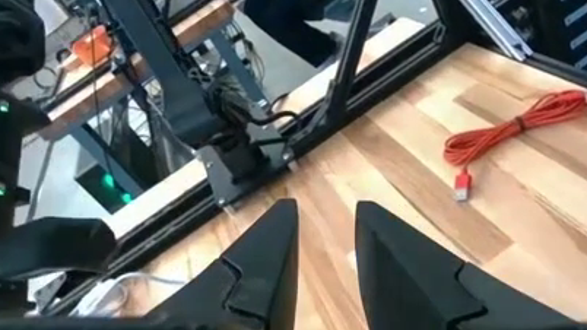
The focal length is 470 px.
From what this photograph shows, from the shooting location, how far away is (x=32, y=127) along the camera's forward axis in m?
0.348

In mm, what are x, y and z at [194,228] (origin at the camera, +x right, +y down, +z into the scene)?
(-140, 90, 677)

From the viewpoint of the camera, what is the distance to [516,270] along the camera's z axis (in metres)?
0.401

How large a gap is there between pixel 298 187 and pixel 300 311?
187 mm

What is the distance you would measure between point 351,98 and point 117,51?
4.125ft

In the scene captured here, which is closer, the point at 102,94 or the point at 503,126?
the point at 503,126

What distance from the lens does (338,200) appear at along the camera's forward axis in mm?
574

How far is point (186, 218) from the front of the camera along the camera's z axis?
0.683 metres

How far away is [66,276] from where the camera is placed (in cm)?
71.5

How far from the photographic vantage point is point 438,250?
0.262 ft

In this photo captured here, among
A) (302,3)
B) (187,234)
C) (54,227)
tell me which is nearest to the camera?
(54,227)

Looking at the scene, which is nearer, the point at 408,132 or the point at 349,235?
the point at 349,235

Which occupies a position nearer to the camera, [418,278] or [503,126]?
[418,278]

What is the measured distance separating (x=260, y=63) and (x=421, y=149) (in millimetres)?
2426

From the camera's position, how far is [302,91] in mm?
806

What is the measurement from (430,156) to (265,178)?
0.228 m

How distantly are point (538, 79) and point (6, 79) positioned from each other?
537mm

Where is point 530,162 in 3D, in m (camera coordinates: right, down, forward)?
(0.236, -0.002, 0.470)

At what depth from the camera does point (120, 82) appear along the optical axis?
5.178 ft

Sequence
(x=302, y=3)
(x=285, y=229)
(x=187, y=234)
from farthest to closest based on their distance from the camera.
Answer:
(x=302, y=3), (x=187, y=234), (x=285, y=229)

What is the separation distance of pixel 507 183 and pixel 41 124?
421mm

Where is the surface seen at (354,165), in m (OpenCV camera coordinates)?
(0.077, 0.000, 0.605)

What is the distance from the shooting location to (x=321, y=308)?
47.4cm
